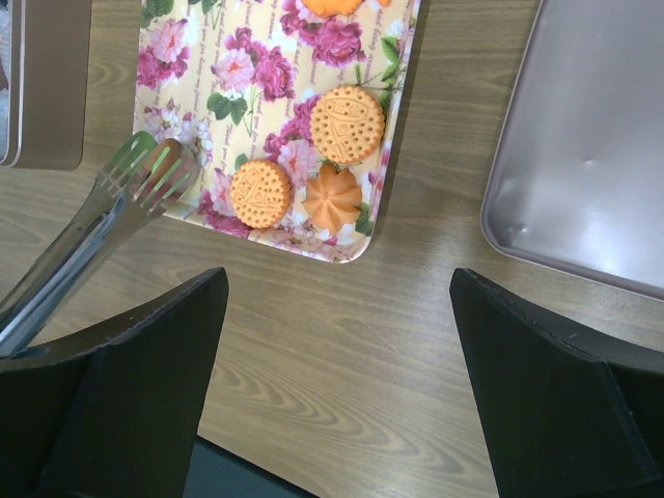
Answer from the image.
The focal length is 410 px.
Say the depth of the spot at pixel (269, 195). In mm, please. Answer in a sentence.
Answer:
Measured from the camera, the spot at pixel (269, 195) is 277 millimeters away.
Figure out the depth difference between the spot at pixel (381, 63) and the closer spot at pixel (89, 384)
In mm, please. Answer in a sentence.
Answer:
Subtracting the depth of the spot at pixel (89, 384) from that of the spot at pixel (381, 63) gives 169 millimeters.
Which of these two is further from the camera: the spot at pixel (154, 286), the spot at pixel (596, 347)? Answer in a sentence.
Answer:
Out of the spot at pixel (154, 286) and the spot at pixel (596, 347), the one further from the camera is the spot at pixel (154, 286).
Compute the depth of the spot at pixel (110, 105) in camera coordinates. In mm, please. Answer in a sentence.
Answer:
Seen from the camera, the spot at pixel (110, 105) lies at a depth of 350 millimeters.
Estimate how far from the lens the spot at pixel (81, 367) is. In mm, please. Answer in a sentence.
Answer:
The spot at pixel (81, 367) sits 75 millimeters from the camera.
In the actual world, the spot at pixel (381, 63) is how far from the spot at pixel (89, 384) in mm? Answer in a sentence.
Answer:
The estimated distance from the spot at pixel (89, 384) to the spot at pixel (381, 63) is 231 millimeters.
